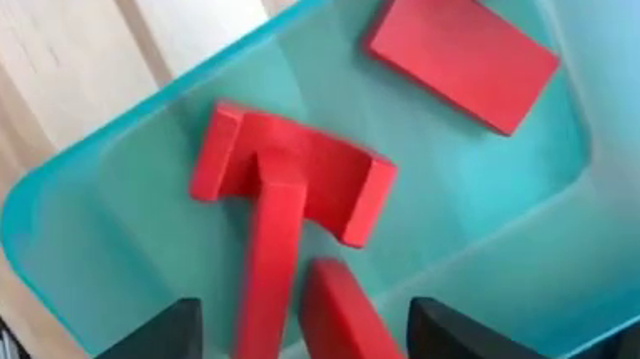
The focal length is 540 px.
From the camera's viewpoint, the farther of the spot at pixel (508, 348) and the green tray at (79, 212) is the green tray at (79, 212).
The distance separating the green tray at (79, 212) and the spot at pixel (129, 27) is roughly 7 cm.
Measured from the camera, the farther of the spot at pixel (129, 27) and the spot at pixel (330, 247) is the spot at pixel (330, 247).
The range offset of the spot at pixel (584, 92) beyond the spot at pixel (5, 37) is 4 cm.
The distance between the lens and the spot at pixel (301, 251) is 21 cm.
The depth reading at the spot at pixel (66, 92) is 18 cm.
